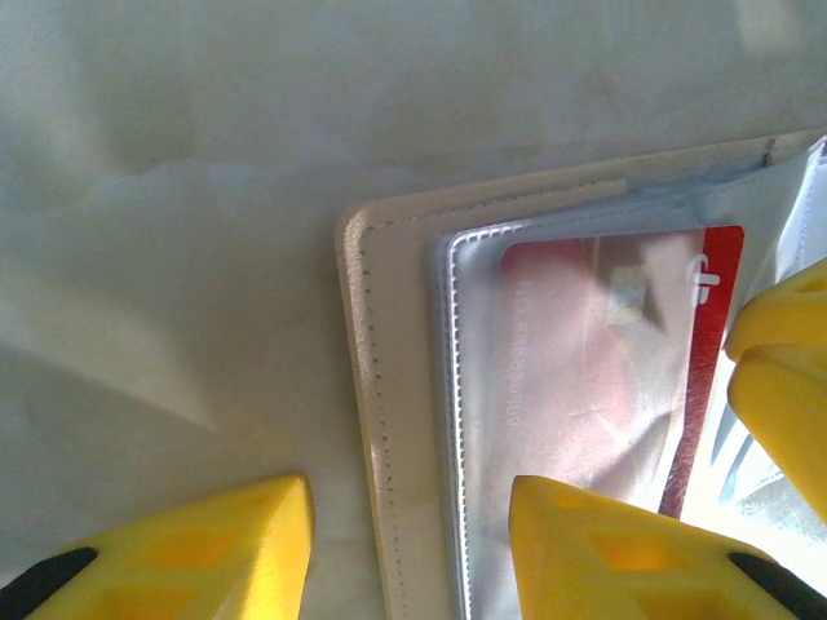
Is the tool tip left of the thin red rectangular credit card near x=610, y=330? Yes
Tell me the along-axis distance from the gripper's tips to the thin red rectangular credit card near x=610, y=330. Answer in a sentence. In the pointing direction, the distance still to close between the jaws and the thin red rectangular credit card near x=610, y=330 is 17mm.
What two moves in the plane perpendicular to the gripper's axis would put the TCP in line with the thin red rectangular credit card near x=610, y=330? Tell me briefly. The gripper should go 38mm to the right and 27mm up.
